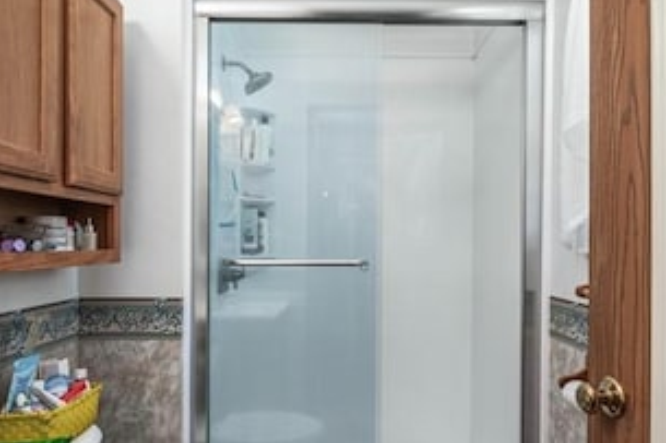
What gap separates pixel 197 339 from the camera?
1.97 meters

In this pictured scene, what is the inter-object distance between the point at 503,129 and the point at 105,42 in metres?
1.50

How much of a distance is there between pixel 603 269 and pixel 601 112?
0.25 m

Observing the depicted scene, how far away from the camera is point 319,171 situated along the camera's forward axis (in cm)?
214

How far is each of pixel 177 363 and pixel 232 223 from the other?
0.51m

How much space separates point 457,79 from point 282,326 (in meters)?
1.46

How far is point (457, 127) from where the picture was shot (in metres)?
2.80

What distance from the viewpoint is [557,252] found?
1.89 metres

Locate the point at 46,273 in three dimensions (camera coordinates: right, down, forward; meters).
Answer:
(-0.77, 0.15, 1.66)

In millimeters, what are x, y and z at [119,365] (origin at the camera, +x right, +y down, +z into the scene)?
(-649, 444, 1841)

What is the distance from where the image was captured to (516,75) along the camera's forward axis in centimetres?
217

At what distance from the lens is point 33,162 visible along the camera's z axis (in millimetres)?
1256

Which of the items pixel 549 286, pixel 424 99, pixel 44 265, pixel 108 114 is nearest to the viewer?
pixel 44 265

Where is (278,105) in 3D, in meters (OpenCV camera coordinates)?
(-0.19, -0.40, 2.13)

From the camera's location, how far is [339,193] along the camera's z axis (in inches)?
84.4

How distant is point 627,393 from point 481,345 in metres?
1.94

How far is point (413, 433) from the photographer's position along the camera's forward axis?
290 centimetres

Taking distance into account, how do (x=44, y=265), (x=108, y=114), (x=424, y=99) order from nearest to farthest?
1. (x=44, y=265)
2. (x=108, y=114)
3. (x=424, y=99)

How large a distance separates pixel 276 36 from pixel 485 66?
0.98 m

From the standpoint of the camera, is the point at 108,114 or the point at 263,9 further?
the point at 263,9

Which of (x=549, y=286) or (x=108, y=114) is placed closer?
(x=108, y=114)

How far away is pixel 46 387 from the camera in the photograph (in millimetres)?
1441
